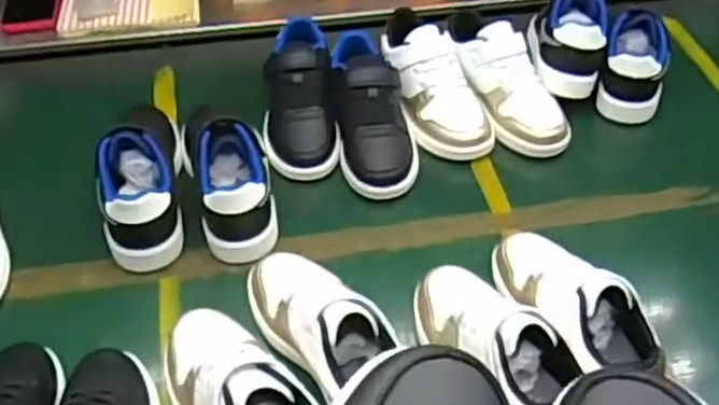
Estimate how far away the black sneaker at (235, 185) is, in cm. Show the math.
Edges: (207, 105), (252, 262)
Actual size across the line of sight ≈ 17.1 cm
Apparent size = √((252 - 207)² + (262 - 105)²) = 163 px
Focal length ≈ 770 px
Depth = focal length · actual size / apparent size = 770 · 17.1 / 163 = 80.8 cm
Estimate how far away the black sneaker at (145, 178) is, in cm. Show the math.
Edges: (139, 105), (143, 273)
Actual size across the line of sight ≈ 17.8 cm
Apparent size = √((143 - 139)² + (273 - 105)²) = 168 px
Depth = focal length · actual size / apparent size = 770 · 17.8 / 168 = 81.6 cm
